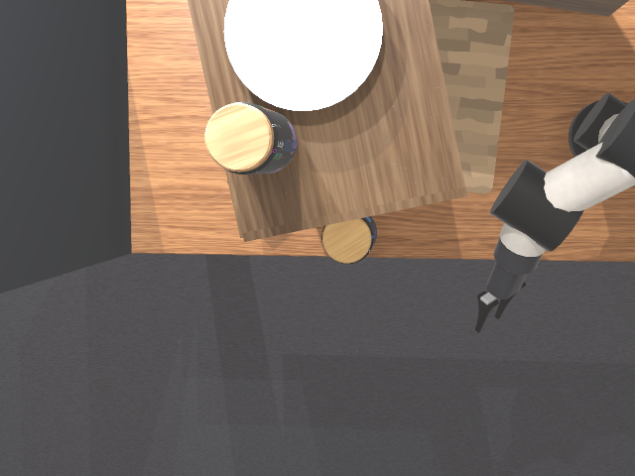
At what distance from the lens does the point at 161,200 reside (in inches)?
56.44

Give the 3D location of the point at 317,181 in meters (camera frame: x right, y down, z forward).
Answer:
(0.001, -0.062, 0.837)

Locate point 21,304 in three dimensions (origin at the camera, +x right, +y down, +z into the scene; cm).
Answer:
(-84.2, 19.1, 219.0)

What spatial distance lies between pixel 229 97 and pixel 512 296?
632mm

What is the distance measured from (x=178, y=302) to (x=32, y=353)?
458 mm

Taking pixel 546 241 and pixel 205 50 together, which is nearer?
pixel 205 50

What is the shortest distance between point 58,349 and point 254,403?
1.917ft

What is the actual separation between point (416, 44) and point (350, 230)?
49.8 cm

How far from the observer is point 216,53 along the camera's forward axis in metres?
0.838

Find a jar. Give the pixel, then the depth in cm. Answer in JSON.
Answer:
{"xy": [349, 239], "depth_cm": 126.4}

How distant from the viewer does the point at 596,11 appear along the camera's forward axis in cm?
126.8

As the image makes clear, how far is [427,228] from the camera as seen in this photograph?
1.372 meters

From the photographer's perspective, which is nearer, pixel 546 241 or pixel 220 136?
pixel 220 136

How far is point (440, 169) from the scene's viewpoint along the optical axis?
81.7 centimetres

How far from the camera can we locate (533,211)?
1055 mm

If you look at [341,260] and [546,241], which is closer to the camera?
[546,241]

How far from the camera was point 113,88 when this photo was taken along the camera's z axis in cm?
143.7

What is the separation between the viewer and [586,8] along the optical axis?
4.133 ft
